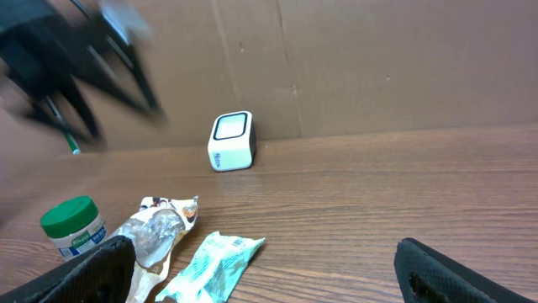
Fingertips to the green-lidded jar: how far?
About 38.5 cm
